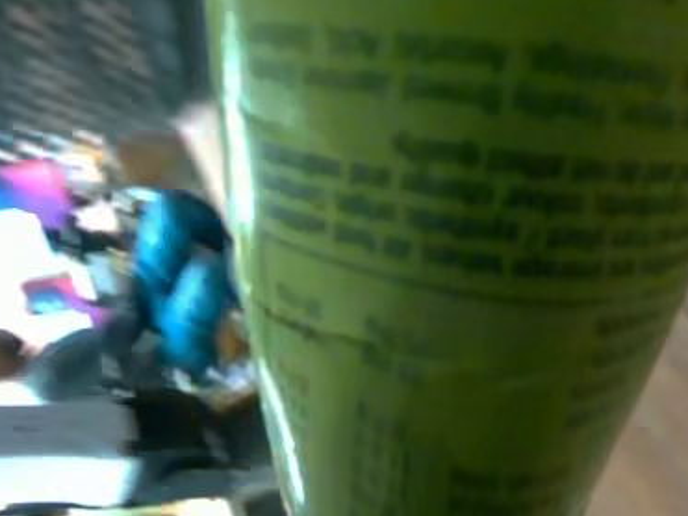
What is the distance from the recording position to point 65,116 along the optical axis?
52.0 cm

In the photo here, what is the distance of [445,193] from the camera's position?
0.057 metres

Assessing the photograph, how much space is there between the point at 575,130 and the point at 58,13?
499mm

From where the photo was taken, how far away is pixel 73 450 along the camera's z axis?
16.69 inches

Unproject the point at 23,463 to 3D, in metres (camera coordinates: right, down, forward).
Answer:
(-0.205, 0.133, 0.411)

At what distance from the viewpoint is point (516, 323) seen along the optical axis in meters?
0.059

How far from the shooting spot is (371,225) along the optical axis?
6.0 cm

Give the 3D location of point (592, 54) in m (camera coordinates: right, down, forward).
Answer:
(0.022, -0.018, 0.050)

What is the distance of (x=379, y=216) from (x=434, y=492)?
0.032m

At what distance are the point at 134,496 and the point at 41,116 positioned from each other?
303 millimetres

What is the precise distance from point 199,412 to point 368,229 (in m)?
0.438

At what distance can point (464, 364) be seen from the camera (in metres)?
0.061

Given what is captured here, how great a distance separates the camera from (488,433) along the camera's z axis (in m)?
0.063

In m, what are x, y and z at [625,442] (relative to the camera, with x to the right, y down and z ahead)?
(0.098, 0.064, 0.196)

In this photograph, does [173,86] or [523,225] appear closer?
[523,225]

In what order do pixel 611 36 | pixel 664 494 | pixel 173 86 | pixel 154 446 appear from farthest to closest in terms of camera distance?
pixel 173 86
pixel 154 446
pixel 664 494
pixel 611 36

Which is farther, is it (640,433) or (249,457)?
(249,457)

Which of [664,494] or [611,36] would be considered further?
[664,494]

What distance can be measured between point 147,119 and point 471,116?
1.791 ft

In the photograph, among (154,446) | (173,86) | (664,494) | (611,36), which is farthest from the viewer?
(173,86)

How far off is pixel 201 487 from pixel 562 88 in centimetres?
48.2

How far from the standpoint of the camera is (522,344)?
60 mm

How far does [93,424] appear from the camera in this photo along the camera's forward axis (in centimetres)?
43.6
